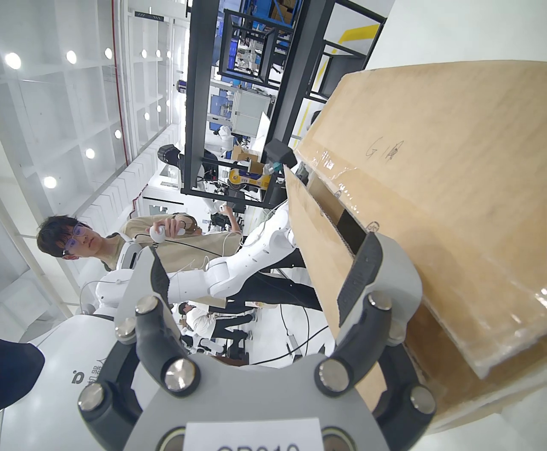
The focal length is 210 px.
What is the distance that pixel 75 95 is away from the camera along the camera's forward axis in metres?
3.39

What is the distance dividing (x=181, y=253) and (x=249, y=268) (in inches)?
24.52

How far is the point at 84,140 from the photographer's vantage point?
12.385 ft

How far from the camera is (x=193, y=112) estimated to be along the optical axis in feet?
2.15

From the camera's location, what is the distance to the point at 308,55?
592mm

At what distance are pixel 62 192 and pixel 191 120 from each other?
458.2cm

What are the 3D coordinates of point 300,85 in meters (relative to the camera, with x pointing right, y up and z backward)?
(0.104, 0.453, -0.644)

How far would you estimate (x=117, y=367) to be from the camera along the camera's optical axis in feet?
0.22

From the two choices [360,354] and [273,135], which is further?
[273,135]

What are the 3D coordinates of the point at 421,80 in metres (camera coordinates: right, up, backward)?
(0.111, 0.105, -0.137)

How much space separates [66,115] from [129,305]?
203.60 inches

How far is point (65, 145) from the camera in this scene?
11.275ft

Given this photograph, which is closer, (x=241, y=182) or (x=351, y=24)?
(x=241, y=182)

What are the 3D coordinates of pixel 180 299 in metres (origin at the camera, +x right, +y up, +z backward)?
(-0.246, -0.208, -0.582)

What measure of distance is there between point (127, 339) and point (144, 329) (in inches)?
0.44

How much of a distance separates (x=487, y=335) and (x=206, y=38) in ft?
2.94

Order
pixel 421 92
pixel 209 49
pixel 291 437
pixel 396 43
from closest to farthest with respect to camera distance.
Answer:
1. pixel 291 437
2. pixel 421 92
3. pixel 396 43
4. pixel 209 49

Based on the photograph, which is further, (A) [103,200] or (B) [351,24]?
(A) [103,200]

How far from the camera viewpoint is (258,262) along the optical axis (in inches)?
21.01

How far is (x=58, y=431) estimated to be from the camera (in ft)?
0.86

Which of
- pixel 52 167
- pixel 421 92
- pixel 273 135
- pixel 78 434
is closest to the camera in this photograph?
pixel 421 92

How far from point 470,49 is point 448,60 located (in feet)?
0.12

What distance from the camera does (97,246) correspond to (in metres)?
1.01
